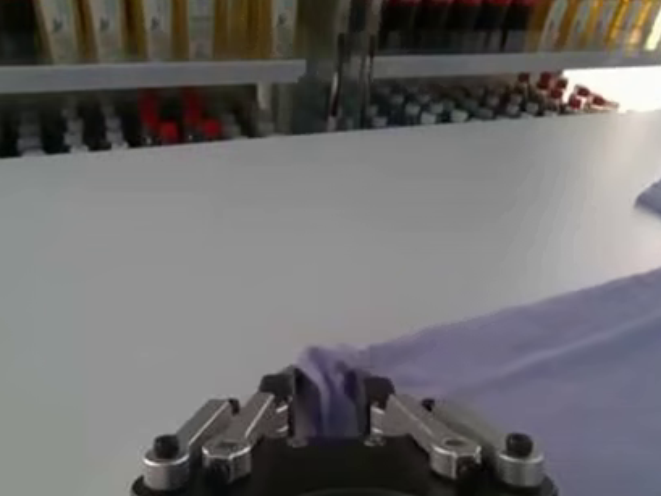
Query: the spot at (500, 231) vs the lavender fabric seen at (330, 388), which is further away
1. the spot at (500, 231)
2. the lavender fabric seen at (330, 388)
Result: 1
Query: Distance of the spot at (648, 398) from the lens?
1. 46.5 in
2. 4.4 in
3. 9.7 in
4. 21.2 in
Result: 3
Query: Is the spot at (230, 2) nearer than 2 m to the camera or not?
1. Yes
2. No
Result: 1
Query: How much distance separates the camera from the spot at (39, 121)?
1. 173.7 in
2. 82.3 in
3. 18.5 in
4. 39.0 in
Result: 4
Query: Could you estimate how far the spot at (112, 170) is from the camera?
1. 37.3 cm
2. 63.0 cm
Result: 1
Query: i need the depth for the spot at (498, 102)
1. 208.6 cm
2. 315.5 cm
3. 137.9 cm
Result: 3
